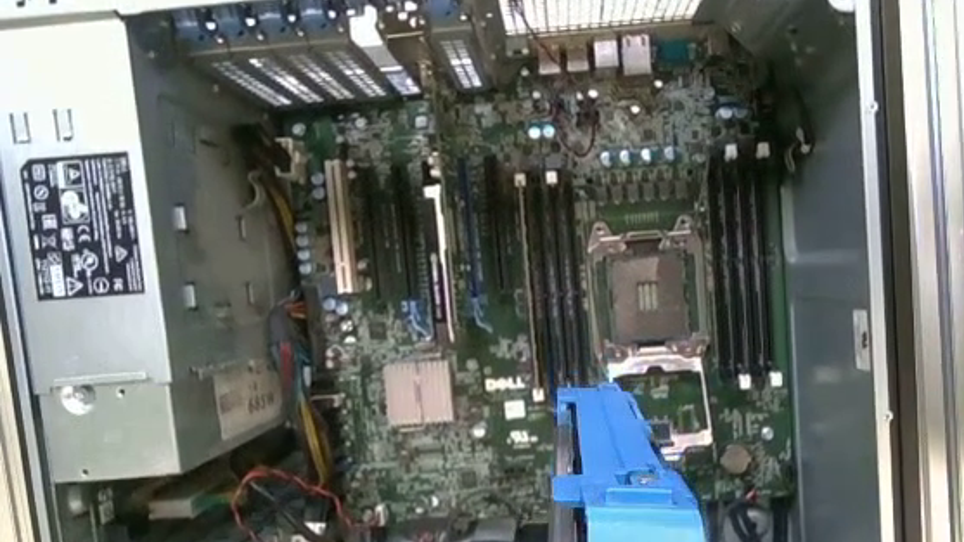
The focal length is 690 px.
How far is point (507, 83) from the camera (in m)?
0.451
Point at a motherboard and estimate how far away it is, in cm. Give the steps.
Pixel: (525, 239)
Opposite edges: (308, 313), (783, 260)
Span in the image = sqrt((783 - 308)**2 + (313 - 260)**2) = 478 px
Actual span ~ 31.9 cm
Depth = focal length * actual span / span in the image = 690 * 31.9 / 478 = 46.0 cm
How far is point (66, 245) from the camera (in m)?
0.314
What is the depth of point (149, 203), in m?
0.315
